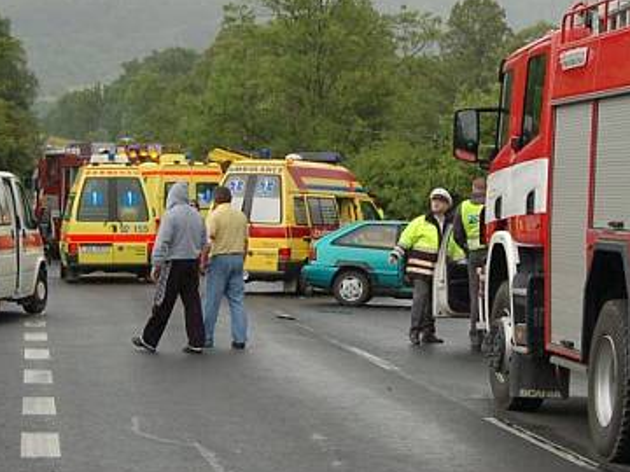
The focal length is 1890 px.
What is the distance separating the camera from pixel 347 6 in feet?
226

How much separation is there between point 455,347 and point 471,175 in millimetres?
32072

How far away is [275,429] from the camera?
1256cm

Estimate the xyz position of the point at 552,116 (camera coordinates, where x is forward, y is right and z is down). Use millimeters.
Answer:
(12907, 1631, -824)

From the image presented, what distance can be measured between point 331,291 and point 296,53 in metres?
38.4

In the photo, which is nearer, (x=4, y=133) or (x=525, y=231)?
(x=525, y=231)

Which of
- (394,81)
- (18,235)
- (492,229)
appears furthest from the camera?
(394,81)

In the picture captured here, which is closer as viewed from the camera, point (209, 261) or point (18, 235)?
point (209, 261)

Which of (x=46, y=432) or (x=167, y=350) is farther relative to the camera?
(x=167, y=350)

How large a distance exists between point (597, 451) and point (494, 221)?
374 centimetres

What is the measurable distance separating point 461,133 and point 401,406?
229cm

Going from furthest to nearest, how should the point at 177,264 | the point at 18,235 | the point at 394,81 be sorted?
the point at 394,81 > the point at 18,235 > the point at 177,264

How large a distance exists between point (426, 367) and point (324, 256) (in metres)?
13.3

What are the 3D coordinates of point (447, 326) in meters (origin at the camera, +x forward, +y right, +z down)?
(26.30, 1.84, 1.26)

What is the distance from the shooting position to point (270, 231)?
112 ft

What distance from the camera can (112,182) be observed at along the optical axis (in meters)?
37.5

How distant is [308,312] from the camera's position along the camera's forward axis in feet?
94.5

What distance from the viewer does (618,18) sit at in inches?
460

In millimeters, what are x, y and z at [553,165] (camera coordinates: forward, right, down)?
(12784, 1626, -482)

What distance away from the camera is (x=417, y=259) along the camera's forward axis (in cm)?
2239

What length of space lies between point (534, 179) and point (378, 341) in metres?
8.87

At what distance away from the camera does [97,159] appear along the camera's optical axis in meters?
38.7

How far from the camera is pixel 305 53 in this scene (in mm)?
69314
